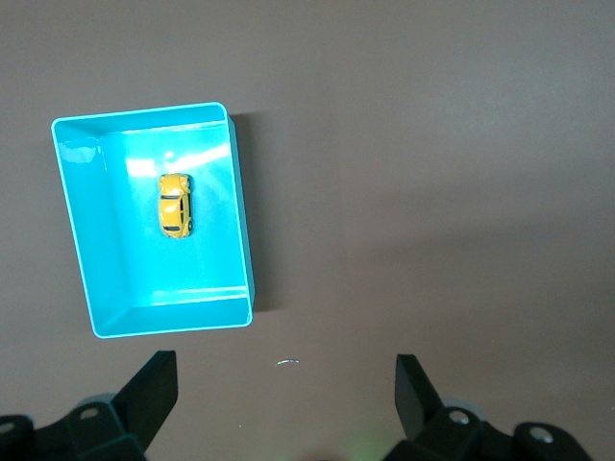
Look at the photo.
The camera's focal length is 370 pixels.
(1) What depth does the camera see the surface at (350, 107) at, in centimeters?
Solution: 59.8 cm
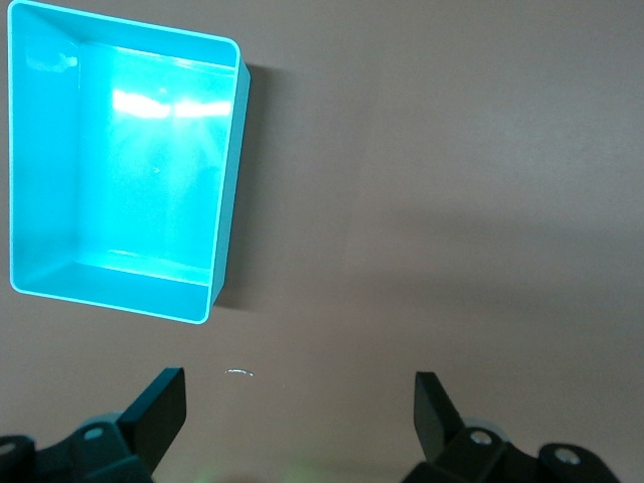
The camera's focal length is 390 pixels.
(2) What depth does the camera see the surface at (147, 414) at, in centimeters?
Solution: 11.9 cm
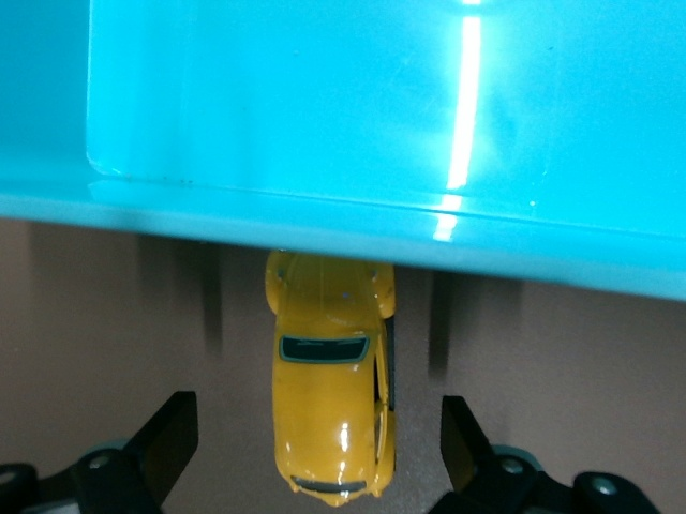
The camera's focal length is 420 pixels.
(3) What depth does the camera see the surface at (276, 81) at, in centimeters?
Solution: 16.3 cm
